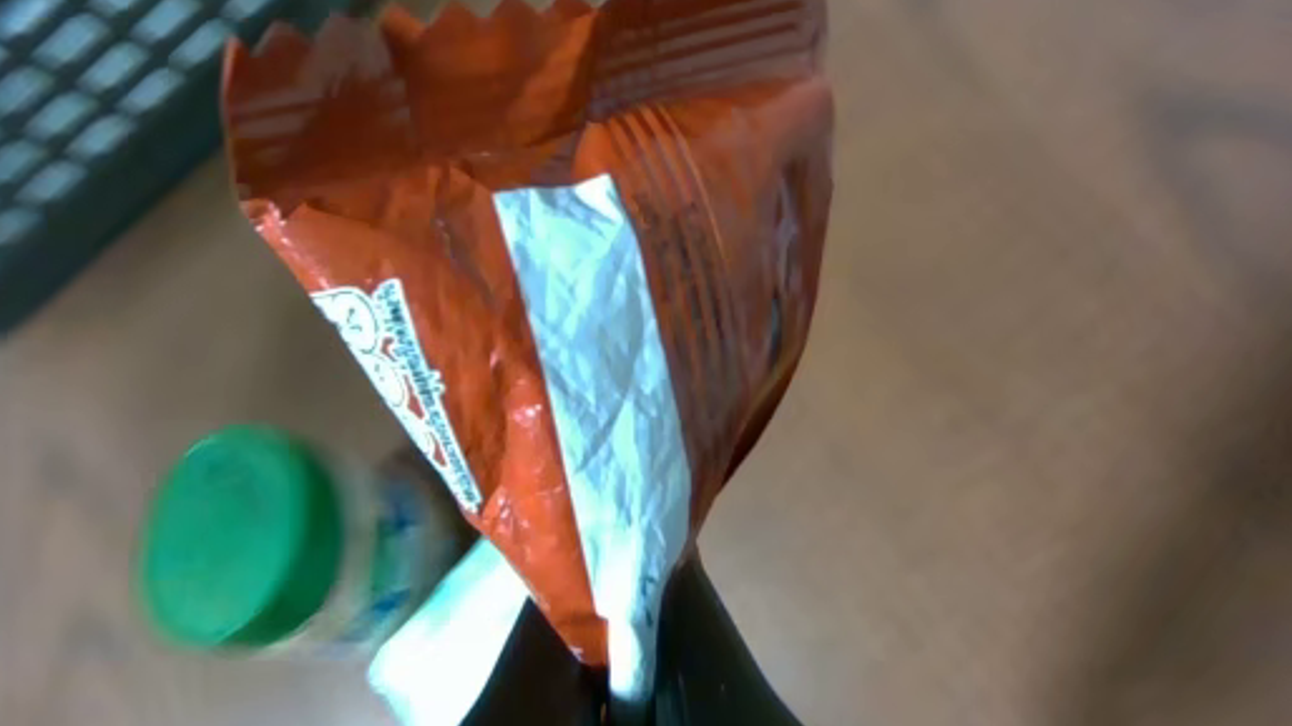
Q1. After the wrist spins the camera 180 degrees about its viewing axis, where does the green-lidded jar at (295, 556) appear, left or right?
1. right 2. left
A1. 1

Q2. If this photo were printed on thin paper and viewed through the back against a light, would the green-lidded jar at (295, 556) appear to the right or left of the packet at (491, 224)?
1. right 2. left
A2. 1

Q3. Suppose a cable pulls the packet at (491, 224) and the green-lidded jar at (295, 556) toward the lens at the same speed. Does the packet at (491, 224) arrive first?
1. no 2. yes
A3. 2

